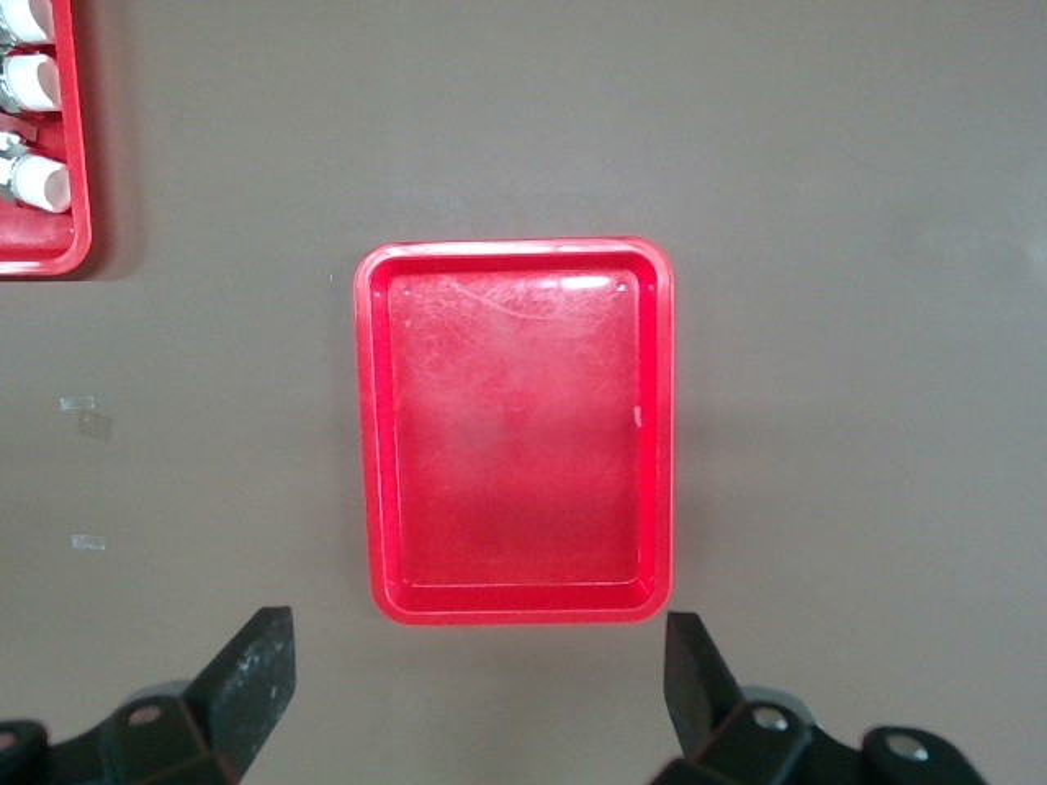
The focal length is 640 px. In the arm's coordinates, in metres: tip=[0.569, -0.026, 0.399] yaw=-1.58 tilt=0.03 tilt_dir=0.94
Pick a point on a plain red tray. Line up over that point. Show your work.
Plain red tray: at (514, 358)
Spot straight below the gripper: (524, 418)
Gap right in the picture ≈ -0.007 m
Gap up in the picture ≈ 0.053 m
Picture right, in the arm's axes = (cos(yaw), sin(yaw)) = (cos(-1.58), sin(-1.58)) = (-0.009, -1.000)
Picture up, in the arm's axes = (-sin(yaw), cos(yaw)) = (1.000, -0.009)
Move = gap right * picture right + gap up * picture up = -0.007 * (-0.009, -1.000) + 0.053 * (1.000, -0.009) = (0.053, 0.007) m
Target = tip + move = (0.569, -0.026) + (0.053, 0.007) = (0.622, -0.019) m
Distance to move = sqrt(0.053^2 + 0.007^2) = 0.053 m
Already lined up (within 0.02 m)? 0.053 >= 0.02, so no
